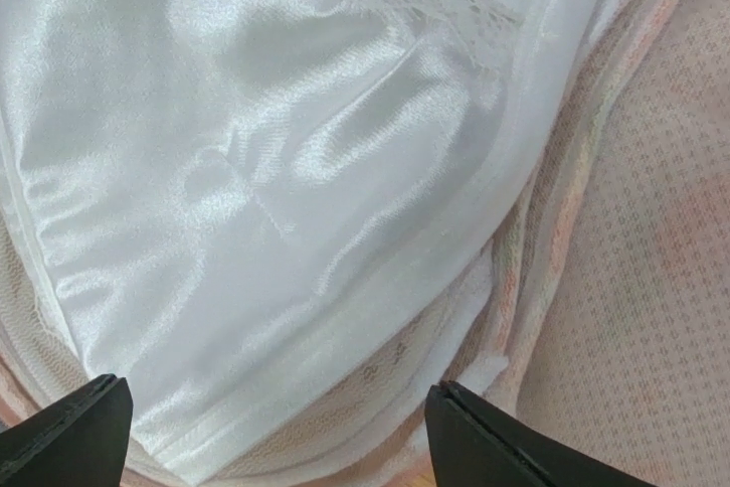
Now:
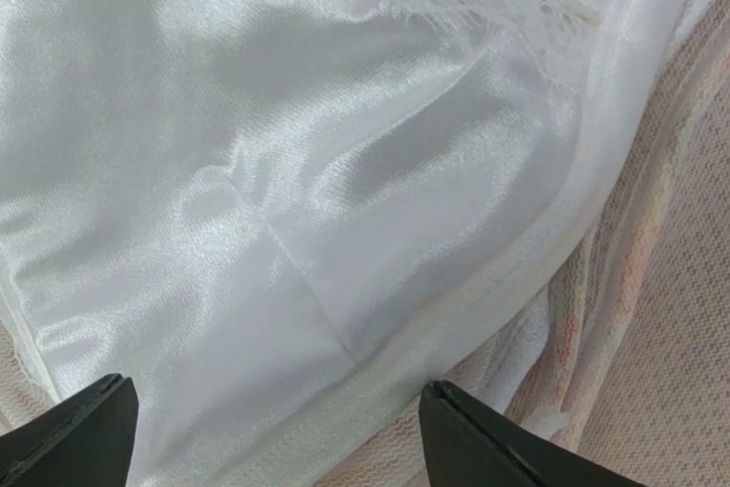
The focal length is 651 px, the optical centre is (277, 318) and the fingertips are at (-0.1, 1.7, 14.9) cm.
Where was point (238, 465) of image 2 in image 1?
[224, 399]
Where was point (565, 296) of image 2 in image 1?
[505, 255]
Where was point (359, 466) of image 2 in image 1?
[331, 405]
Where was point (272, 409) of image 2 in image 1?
[255, 349]
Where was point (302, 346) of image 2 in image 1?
[281, 294]
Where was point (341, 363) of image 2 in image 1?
[312, 307]
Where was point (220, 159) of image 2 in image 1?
[217, 139]
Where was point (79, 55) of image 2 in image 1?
[105, 47]
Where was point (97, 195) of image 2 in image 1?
[113, 166]
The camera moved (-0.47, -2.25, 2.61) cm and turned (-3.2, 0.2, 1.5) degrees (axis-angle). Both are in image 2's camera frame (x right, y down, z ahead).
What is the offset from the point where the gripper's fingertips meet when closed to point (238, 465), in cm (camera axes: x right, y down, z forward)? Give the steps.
Match in image 1: (224, 399)
Lens distortion: small
Corrected for the turn = (224, 399) rotated by (3.2, -0.2, -1.5) degrees = (224, 364)
Parallax in y = 364 - 465 = -101 px
Pixels from centre = 364 - 318 = 46 px
Depth = (focal length × move down - pixels from centre × move ahead) / parallax = (651 × (-2.25) - 46 × 2.61) / (-101) = (-1464.75 - 120.06) / (-101) = -1584.81 / (-101) = 15.7 cm
Right of the camera = (x - centre x) × depth / focal length = (238 - 277) × 15.7 / 651 = -0.9 cm
Down from the camera = (y - centre y) × depth / focal length = (465 - 318) × 15.7 / 651 = 3.5 cm
From the fingertips = (right, down, depth) - fingertips = (-0.9, 3.5, 15.7) - (-0.1, 1.7, 14.9) = (-0.8, 1.8, 0.8) cm
Between the fingers? maybe
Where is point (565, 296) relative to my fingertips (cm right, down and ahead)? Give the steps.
Match in image 1: (505, 255)
Lens distortion: small
Corrected for the turn = (505, 255) rotated by (3.2, -0.2, -1.5) degrees = (502, 212)
Parallax in y = 212 - 296 = -84 px
Pixels from centre = 212 - 318 = -106 px
Depth = (focal length × move down - pixels from centre × move ahead) / parallax = (651 × (-2.25) - (-106) × 2.61) / (-84) = (-1464.75 - (-276.66)) / (-84) = -1188.09 / (-84) = 14.1 cm
Right of the camera = (x - centre x) × depth / focal length = (565 - 277) × 14.1 / 651 = 6.2 cm
Down from the camera = (y - centre y) × depth / focal length = (296 - 318) × 14.1 / 651 = -0.5 cm
From the fingertips = (right, down, depth) - fingertips = (6.2, -0.5, 14.1) - (-0.1, 1.7, 14.9) = (6.3, -2.2, -0.8) cm
Between the fingers? no
